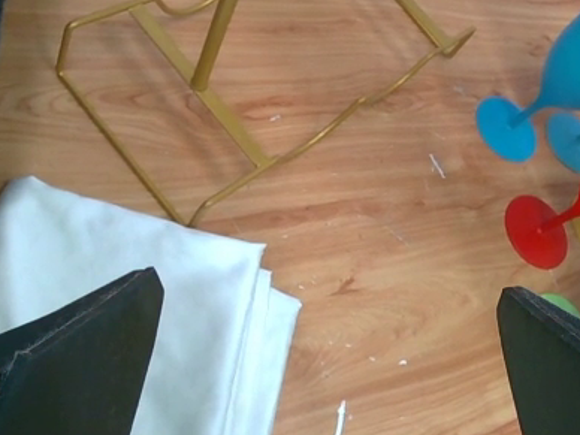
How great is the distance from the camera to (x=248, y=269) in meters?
0.39

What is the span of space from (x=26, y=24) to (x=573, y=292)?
51.0 cm

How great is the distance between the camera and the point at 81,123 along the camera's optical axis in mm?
418

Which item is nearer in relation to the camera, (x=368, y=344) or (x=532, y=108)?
(x=368, y=344)

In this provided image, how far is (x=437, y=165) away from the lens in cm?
52.6

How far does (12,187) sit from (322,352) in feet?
0.75

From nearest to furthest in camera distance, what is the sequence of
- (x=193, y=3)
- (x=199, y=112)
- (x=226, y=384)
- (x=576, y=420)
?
(x=576, y=420) → (x=226, y=384) → (x=199, y=112) → (x=193, y=3)

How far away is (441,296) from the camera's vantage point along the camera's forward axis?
0.47 m

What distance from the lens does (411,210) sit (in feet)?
1.62

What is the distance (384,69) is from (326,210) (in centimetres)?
17.0

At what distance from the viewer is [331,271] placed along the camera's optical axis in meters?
0.44

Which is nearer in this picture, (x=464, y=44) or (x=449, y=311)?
(x=449, y=311)

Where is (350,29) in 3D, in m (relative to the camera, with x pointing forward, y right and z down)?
(0.553, 0.058, -0.179)

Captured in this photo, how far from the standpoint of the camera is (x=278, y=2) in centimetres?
53.2

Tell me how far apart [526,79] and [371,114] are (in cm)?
22.2

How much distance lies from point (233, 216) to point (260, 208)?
0.073 ft

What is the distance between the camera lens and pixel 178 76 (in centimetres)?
46.2

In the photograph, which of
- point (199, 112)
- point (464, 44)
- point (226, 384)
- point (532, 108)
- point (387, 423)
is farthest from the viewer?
point (464, 44)

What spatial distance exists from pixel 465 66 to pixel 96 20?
357 millimetres

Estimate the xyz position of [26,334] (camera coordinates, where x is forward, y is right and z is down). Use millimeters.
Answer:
(103, -45, 20)

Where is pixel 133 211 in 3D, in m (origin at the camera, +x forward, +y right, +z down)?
(0.388, -0.101, -0.004)

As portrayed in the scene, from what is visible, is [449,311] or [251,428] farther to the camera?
[449,311]

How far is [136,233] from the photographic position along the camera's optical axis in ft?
1.25
